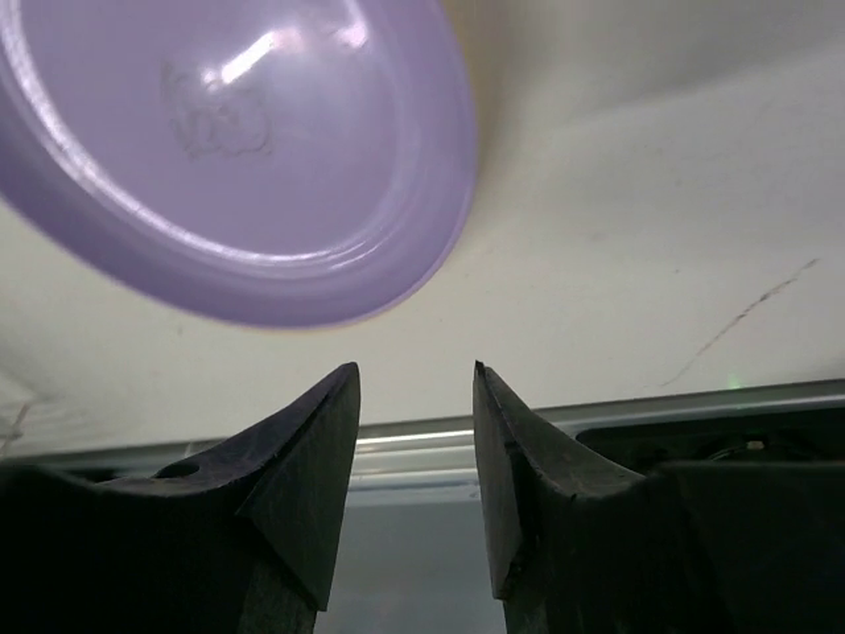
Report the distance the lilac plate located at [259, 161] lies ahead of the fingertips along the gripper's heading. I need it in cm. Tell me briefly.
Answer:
The lilac plate located at [259, 161] is 11.4 centimetres ahead.
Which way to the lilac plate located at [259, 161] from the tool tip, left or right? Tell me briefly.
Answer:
Easy: left.
